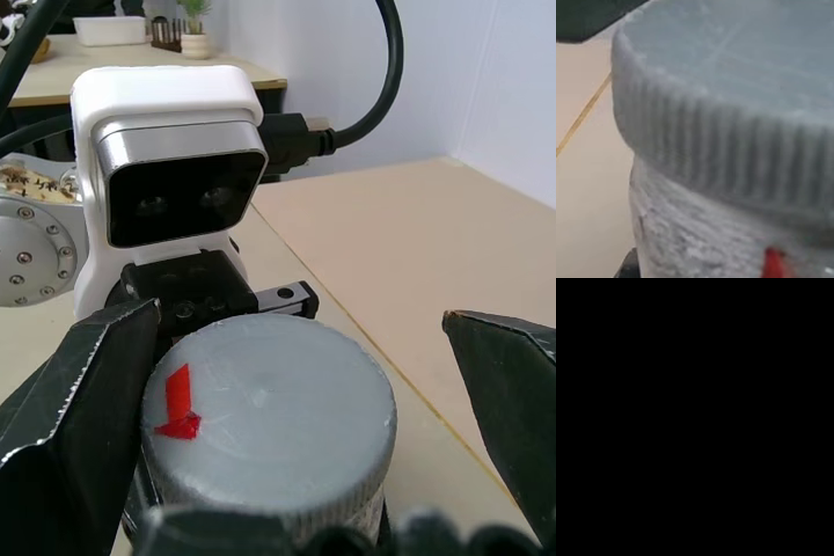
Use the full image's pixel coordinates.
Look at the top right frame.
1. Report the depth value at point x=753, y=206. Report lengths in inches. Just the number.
2.0
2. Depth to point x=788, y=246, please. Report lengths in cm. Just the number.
5.0
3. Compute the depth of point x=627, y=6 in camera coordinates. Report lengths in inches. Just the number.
3.4
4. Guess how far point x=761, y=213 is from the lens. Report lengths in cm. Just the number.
5.0
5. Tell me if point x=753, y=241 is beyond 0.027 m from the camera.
Yes
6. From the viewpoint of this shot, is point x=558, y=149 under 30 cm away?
No
